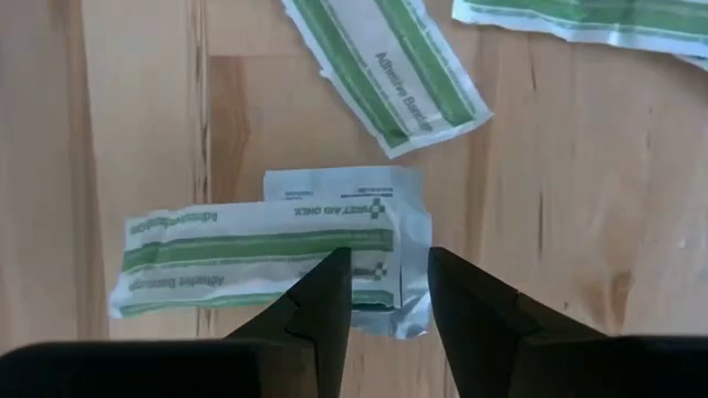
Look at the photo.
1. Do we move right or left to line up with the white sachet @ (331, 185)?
left
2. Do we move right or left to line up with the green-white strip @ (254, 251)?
left
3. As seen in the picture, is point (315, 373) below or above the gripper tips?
below
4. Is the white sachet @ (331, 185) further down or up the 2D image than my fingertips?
up
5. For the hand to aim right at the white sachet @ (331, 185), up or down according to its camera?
up
